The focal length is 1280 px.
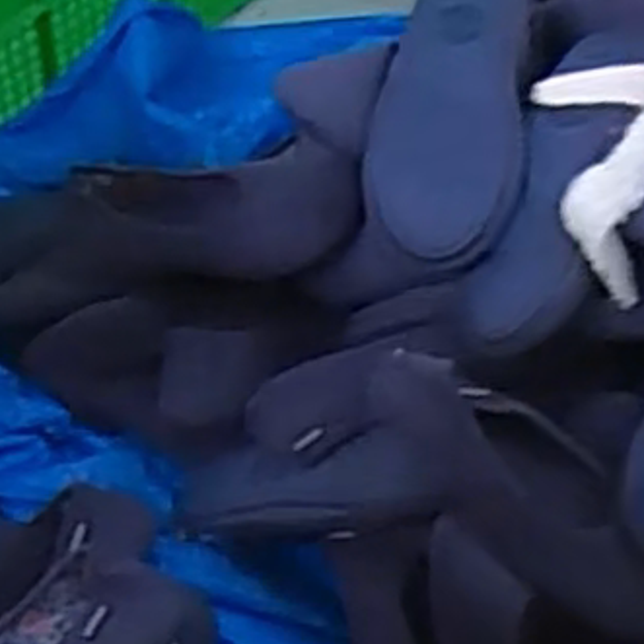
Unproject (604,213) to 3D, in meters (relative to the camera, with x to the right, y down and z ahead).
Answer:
(0.170, -0.064, 0.821)

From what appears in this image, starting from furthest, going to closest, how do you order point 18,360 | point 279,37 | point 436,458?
point 279,37 > point 18,360 > point 436,458

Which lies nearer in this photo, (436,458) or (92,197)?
(436,458)

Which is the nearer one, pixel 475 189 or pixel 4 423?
pixel 475 189

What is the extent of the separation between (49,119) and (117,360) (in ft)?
1.035

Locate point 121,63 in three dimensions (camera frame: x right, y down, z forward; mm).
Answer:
(-190, -242, 1229)

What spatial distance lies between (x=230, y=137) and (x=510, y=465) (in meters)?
0.583

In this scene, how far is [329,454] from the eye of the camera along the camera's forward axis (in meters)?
0.919

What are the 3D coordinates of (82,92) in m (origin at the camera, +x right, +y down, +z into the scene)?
(-0.229, -0.218, 1.240)

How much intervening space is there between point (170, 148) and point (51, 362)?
251 mm

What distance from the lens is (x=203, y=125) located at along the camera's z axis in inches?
49.74

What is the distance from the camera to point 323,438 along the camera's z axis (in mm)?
924

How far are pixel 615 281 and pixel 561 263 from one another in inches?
1.40

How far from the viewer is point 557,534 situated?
831mm

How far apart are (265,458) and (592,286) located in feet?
0.865

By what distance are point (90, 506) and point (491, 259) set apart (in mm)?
344

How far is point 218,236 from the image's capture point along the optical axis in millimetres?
1006

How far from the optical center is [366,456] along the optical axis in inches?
35.52

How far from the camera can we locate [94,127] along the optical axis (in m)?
1.193

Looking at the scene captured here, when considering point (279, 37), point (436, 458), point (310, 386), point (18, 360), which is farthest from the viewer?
point (279, 37)

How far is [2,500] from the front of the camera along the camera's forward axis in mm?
1036

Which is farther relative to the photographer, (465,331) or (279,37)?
(279,37)

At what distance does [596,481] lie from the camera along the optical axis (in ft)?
2.728
